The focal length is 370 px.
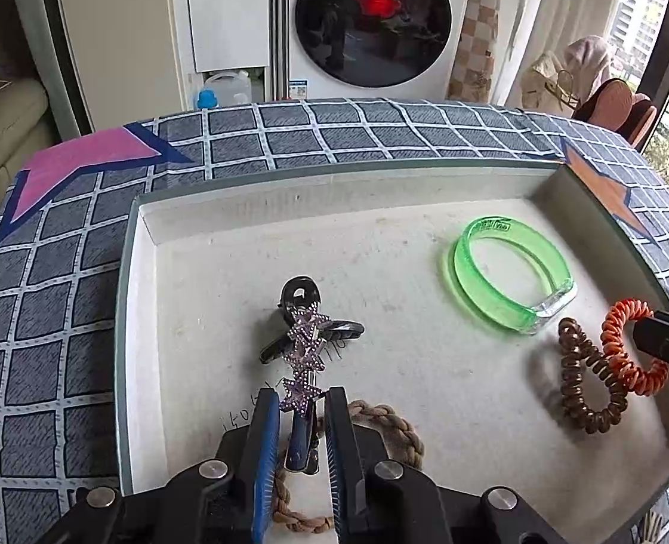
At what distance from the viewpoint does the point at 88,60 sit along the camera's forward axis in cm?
62.2

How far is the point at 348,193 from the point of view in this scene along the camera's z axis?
206mm

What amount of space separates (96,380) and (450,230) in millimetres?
209

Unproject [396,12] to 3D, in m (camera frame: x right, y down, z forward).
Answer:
(0.210, -0.812, 0.935)

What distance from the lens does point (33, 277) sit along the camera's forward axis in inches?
6.82

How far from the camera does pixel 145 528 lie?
0.174 ft

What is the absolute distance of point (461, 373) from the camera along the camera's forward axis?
157mm

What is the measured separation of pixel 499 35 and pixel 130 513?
158.8cm

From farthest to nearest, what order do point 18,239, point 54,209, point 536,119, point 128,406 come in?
point 536,119, point 54,209, point 18,239, point 128,406

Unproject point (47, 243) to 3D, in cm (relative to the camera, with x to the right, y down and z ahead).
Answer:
(-18.9, -2.4, 19.1)

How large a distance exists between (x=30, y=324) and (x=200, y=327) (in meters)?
0.108

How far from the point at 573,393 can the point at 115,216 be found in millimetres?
280

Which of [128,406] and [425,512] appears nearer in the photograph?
[425,512]

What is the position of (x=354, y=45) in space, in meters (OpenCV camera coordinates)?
(0.078, -0.718, 1.008)

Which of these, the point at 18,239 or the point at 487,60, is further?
the point at 487,60

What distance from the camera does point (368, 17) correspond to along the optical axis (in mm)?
938

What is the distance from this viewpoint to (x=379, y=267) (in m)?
0.192

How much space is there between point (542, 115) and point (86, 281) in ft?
1.591

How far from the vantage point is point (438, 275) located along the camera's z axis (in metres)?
0.192

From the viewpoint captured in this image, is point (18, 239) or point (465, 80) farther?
point (465, 80)

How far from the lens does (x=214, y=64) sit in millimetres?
1014

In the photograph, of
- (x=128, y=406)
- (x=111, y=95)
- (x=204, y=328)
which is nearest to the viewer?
(x=128, y=406)

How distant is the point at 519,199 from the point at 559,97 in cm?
87.6
